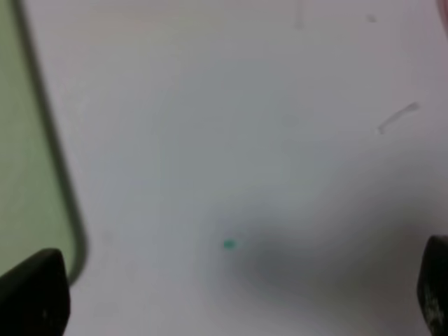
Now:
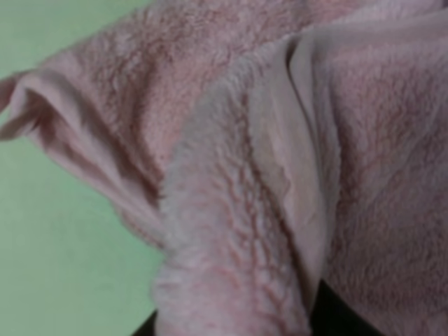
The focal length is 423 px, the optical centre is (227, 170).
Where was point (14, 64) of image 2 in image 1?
out of view
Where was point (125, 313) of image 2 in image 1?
out of view
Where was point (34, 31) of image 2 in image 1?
out of view
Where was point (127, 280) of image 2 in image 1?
out of view
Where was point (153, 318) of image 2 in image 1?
on the gripper
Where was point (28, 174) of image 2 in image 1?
out of view
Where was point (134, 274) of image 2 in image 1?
out of view
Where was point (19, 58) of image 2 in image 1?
out of view
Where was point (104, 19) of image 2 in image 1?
out of view
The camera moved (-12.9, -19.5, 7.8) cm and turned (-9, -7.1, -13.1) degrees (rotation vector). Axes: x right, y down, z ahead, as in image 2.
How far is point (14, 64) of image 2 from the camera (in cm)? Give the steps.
Match in image 1: out of view, so can't triangulate
Depth by eye ≈ 20.2 cm
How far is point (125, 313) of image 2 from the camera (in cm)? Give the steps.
Match in image 1: out of view, so can't triangulate
Depth by eye ≈ 21.7 cm
